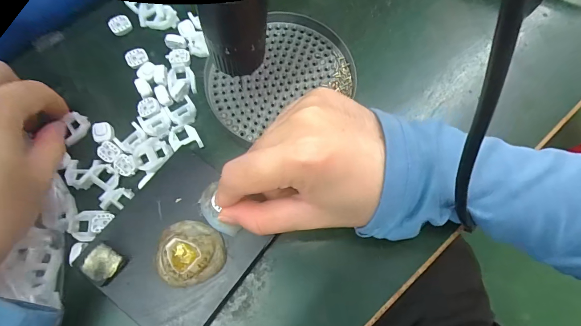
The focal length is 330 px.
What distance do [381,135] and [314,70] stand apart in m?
0.110

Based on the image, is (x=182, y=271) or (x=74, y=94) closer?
(x=182, y=271)

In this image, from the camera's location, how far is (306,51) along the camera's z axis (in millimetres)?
276

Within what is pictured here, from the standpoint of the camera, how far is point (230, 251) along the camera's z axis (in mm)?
221

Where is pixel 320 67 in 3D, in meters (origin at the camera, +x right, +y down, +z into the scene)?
(0.025, -0.078, 0.271)

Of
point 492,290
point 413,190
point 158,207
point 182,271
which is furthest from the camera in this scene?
point 492,290

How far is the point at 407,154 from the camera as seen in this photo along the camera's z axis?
179 millimetres

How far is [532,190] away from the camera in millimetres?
194

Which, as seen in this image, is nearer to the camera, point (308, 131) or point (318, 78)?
point (308, 131)

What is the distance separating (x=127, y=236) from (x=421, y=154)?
0.642ft

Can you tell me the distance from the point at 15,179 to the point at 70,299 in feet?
0.299

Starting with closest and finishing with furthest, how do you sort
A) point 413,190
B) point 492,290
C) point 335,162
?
point 335,162 < point 413,190 < point 492,290

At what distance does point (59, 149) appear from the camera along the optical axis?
9.76 inches

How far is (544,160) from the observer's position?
8.08 inches

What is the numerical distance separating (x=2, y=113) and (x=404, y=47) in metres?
0.284

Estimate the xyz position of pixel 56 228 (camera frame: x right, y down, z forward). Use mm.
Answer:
(-166, 47, 239)

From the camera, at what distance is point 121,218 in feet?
0.782

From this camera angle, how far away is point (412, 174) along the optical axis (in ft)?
0.589

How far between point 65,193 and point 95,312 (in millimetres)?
90

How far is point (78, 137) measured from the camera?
25.9 centimetres

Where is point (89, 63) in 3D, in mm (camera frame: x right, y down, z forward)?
(-167, -82, 278)

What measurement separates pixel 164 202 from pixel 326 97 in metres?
0.130

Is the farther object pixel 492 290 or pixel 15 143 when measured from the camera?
pixel 492 290
